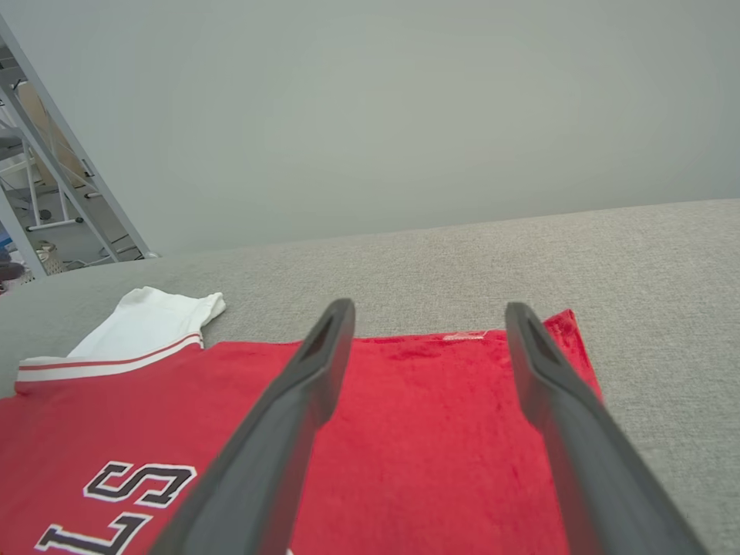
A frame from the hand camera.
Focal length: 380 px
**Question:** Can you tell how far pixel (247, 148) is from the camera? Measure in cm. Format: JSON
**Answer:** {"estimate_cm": 66.2}

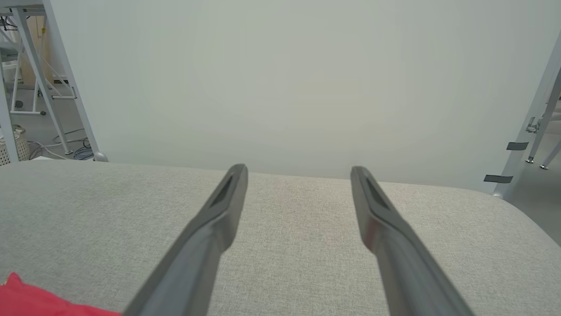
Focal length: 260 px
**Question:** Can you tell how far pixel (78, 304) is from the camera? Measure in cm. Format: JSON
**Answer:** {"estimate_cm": 26.3}

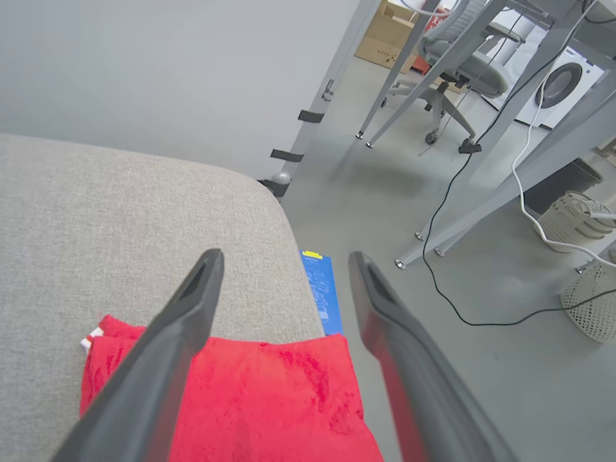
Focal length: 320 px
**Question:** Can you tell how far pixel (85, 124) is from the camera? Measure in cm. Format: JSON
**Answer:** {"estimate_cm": 49.8}

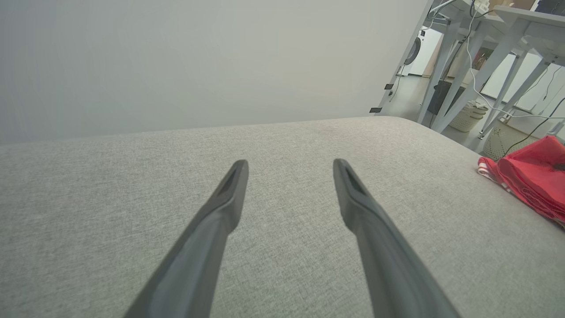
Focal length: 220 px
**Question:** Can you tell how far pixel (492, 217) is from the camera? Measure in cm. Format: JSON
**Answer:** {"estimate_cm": 25.5}

